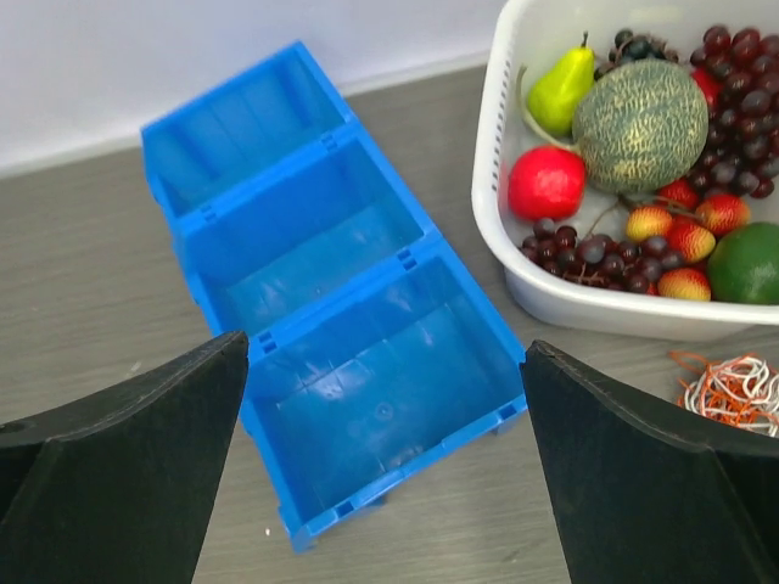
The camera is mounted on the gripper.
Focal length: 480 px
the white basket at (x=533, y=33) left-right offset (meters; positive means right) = 0.142
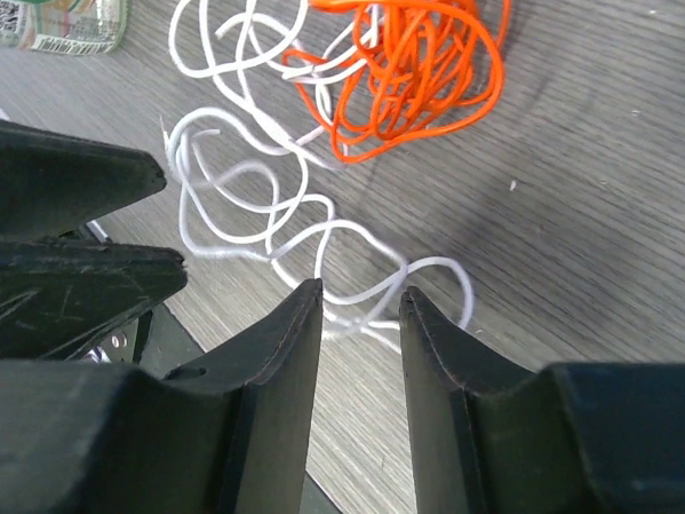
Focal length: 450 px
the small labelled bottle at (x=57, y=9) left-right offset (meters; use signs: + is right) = -0.155
